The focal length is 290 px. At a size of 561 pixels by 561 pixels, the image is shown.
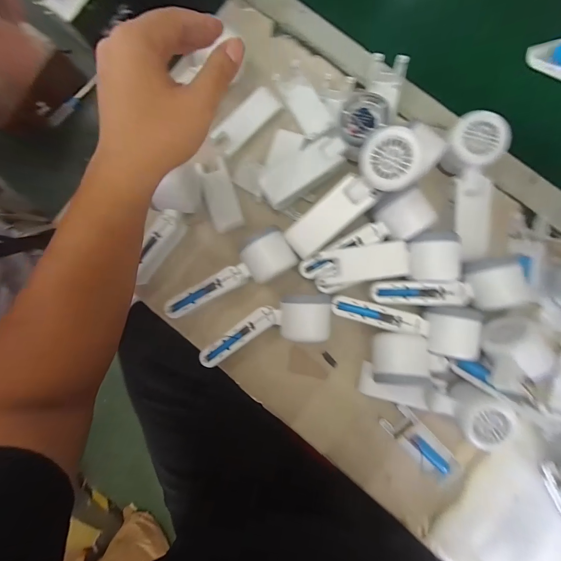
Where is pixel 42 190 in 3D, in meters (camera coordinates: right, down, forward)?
(-0.360, -0.136, 0.434)

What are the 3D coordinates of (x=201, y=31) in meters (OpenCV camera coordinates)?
(-0.064, -0.200, 0.231)

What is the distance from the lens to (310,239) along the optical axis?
328 mm

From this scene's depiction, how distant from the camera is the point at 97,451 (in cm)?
108.3

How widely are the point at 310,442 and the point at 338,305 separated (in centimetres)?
18.3

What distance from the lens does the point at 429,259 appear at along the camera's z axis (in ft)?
1.076

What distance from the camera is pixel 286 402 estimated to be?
0.372m

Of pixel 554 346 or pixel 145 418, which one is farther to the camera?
pixel 145 418

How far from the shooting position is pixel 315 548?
1.524ft

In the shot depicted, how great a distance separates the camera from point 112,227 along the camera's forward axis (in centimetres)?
22.6

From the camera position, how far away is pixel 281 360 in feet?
1.232

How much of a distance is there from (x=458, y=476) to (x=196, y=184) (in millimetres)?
487

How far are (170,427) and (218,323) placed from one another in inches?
9.26

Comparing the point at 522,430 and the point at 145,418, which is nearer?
the point at 522,430

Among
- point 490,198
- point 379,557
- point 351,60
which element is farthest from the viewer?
point 379,557

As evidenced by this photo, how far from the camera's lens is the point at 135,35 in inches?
7.55

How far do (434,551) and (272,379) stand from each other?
286mm

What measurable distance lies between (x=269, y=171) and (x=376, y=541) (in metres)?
0.576

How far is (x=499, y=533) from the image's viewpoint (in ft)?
1.133

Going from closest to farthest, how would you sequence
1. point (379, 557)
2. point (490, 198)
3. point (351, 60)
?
point (490, 198) < point (351, 60) < point (379, 557)

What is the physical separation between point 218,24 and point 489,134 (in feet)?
0.961

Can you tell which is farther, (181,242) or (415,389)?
(181,242)

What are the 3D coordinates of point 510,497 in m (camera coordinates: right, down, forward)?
(0.277, 0.262, 0.345)
